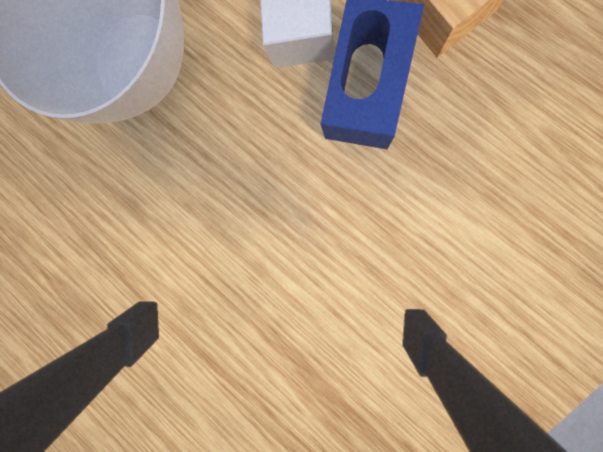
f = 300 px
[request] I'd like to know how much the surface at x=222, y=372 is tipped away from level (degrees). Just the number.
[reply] 0
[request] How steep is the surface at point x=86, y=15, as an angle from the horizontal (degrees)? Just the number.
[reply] 55
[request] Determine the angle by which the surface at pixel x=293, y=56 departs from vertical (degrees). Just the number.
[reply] 0
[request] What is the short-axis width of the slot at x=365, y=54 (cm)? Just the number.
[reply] 2.2
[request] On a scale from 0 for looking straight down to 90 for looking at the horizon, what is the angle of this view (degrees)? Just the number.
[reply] 9
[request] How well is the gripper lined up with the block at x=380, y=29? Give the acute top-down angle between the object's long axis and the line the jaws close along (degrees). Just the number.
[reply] 79
